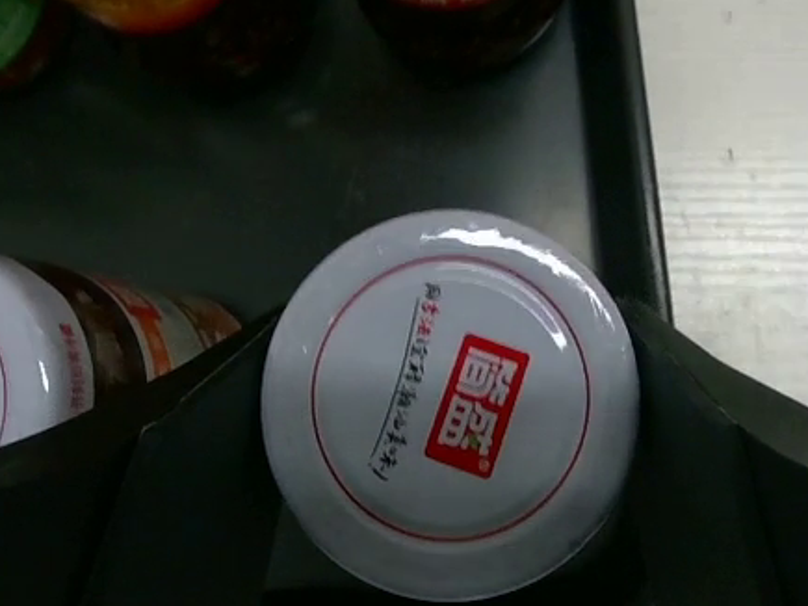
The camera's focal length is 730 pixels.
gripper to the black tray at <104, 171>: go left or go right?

Left

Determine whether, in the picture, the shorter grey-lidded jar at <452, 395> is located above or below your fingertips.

Below

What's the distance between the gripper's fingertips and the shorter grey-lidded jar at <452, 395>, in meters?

0.042 m

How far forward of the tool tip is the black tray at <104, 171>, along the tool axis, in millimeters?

84 mm

